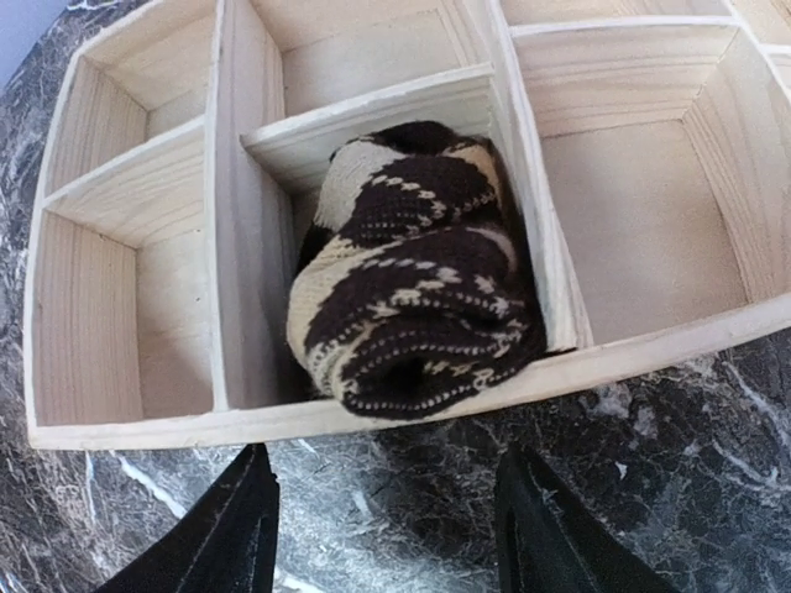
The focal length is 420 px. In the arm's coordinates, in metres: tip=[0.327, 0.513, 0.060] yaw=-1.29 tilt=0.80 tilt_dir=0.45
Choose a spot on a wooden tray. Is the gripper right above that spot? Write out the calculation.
Wooden tray: pixel (635, 116)
Spot straight below the gripper: (415, 422)
Offset right in the image ≈ 0.079 m
Offset up in the image ≈ 0.096 m
Image right, in the arm's axes = (cos(yaw), sin(yaw)) = (cos(-1.29), sin(-1.29)) = (0.277, -0.961)
Image up, in the arm's axes = (-sin(yaw), cos(yaw)) = (0.961, 0.277)
Move = offset right × image right + offset up × image up = 0.079 × (0.277, -0.961) + 0.096 × (0.961, 0.277) = (0.114, -0.049) m
Target = tip + move = (0.327, 0.513) + (0.114, -0.049) = (0.441, 0.464) m
Distance to move = √(0.114² + (-0.049)²) = 0.124 m
Lined up (within 0.02 m)? 0.124 ≥ 0.02, so no
